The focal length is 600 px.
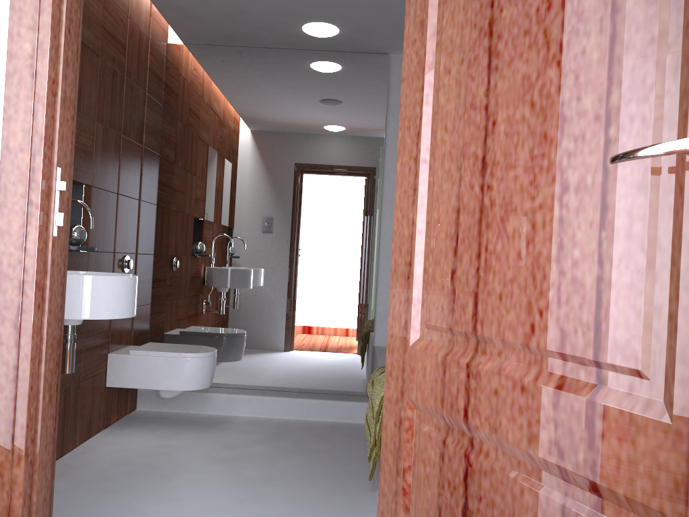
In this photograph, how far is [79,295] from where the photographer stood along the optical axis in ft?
7.29

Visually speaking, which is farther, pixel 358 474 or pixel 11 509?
pixel 358 474

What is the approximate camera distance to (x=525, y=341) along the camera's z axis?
786 mm

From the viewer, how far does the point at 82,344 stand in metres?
2.89

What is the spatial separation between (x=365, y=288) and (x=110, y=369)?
1.57 m

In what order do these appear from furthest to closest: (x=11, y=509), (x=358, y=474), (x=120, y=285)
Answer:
(x=358, y=474)
(x=120, y=285)
(x=11, y=509)

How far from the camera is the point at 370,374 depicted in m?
3.80

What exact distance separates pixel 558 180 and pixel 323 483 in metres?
2.19

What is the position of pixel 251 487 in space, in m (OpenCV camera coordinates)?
(-0.39, 0.97, 2.52)

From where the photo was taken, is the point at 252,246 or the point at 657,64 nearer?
the point at 657,64

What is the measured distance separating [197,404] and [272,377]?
489 mm

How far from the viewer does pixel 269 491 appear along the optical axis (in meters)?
2.48

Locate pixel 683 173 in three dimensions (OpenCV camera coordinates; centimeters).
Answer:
(33, -8, 59)

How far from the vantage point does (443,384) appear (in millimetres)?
946

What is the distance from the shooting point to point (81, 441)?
2937 millimetres

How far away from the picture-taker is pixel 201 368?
10.6 feet

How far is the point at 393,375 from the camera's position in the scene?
109 centimetres

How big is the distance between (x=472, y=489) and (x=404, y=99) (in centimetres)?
68

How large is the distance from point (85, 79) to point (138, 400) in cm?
192

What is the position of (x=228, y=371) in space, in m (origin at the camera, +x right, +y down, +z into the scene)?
(-0.74, 0.72, 3.81)

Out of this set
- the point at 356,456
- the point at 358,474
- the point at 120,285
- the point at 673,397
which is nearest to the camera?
the point at 673,397

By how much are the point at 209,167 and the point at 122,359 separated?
1326 mm
